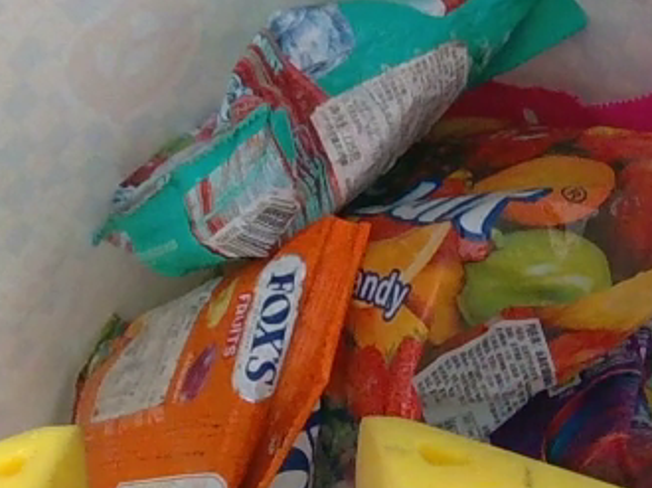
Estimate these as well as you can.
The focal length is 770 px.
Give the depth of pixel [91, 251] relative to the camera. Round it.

About 29 centimetres from the camera.

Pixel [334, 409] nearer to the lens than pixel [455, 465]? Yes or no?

No.

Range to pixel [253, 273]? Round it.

Somewhere near 23 centimetres.

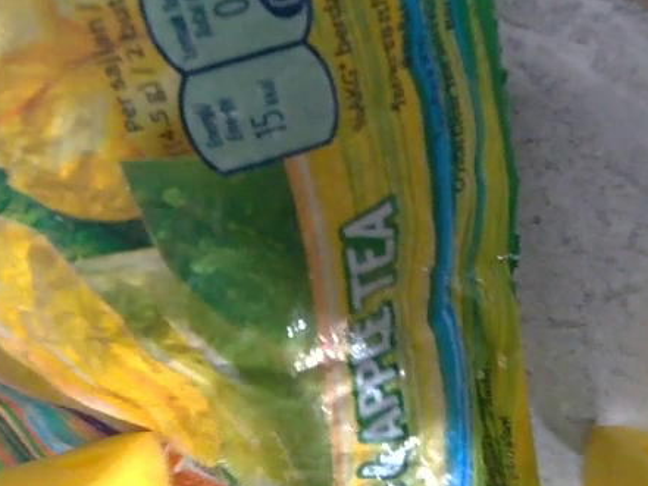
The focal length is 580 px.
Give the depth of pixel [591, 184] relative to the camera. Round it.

About 7 centimetres from the camera.

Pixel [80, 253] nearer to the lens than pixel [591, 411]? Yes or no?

Yes.

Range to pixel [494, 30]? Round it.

Somewhere near 6 centimetres.

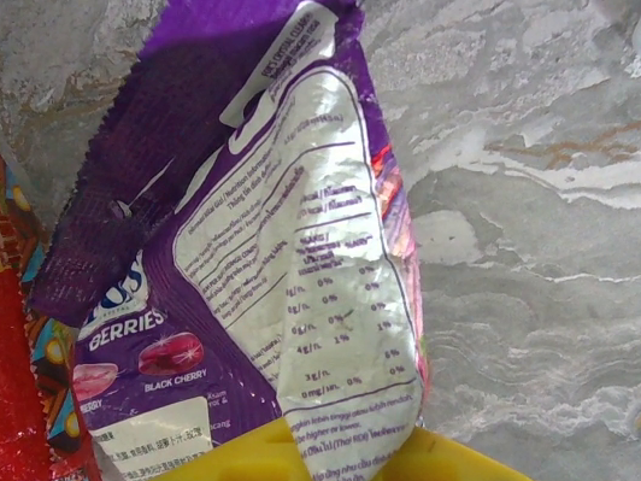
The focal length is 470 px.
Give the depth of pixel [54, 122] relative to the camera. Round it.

About 19 centimetres from the camera.

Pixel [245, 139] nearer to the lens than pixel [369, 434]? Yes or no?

No.

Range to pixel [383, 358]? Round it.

Somewhere near 6 centimetres.

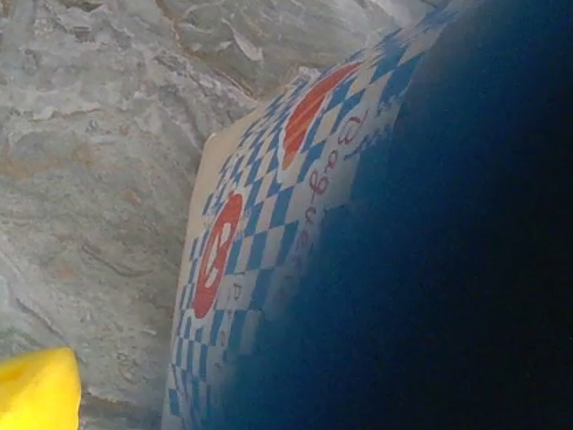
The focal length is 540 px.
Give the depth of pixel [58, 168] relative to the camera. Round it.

About 33 centimetres from the camera.

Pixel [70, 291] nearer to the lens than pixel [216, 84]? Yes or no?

Yes.

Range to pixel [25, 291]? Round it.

Somewhere near 31 centimetres.

